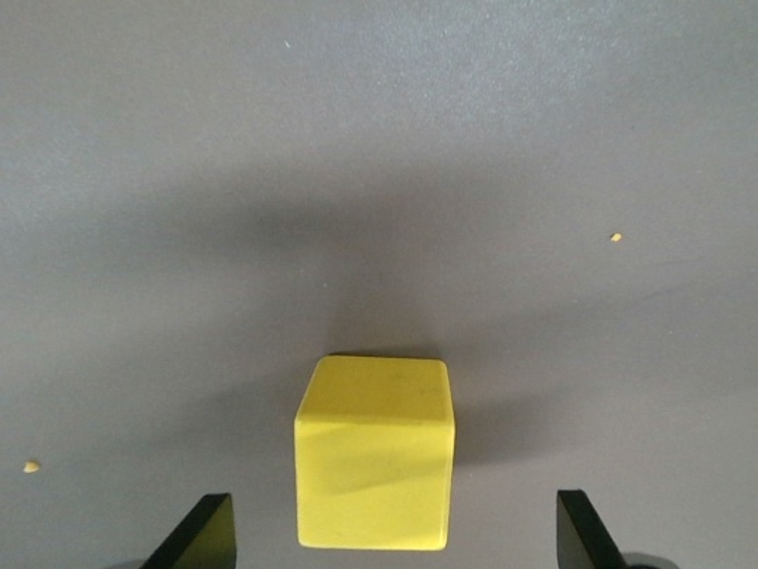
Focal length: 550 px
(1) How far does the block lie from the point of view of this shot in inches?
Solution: 6.9 in.
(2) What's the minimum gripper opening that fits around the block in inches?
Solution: 2.0 in.
